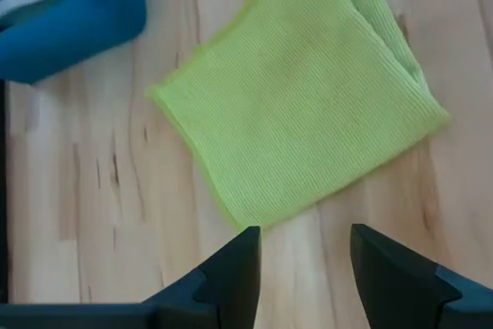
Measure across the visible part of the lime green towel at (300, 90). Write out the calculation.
Real span ≈ 17.5 cm
Edge pixels: (195, 157), (398, 29)
Span in pixels = √((398 - 195)² + (157 - 29)²) = 240 px
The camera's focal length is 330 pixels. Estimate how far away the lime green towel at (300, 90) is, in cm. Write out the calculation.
Depth = focal length × real span / span in pixels = 330 × 17.5 / 240 = 24.1 cm
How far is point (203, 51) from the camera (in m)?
0.268
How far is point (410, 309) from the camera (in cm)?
6.8
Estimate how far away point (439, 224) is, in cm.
20.2
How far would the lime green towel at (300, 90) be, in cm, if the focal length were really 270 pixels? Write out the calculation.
Depth = focal length × real span / span in pixels = 270 × 17.5 / 240 = 19.7 cm
